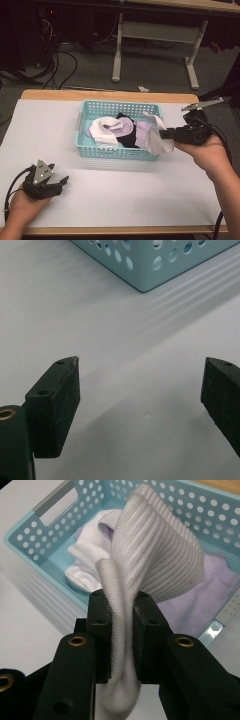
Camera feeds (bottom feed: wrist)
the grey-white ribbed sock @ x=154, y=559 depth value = 0.116 m
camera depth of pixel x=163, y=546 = 0.117 m
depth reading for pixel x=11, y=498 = 0.478 m
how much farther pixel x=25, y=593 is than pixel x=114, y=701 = 0.265 m
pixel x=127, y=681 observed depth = 0.087 m
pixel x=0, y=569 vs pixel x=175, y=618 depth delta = 0.120 m
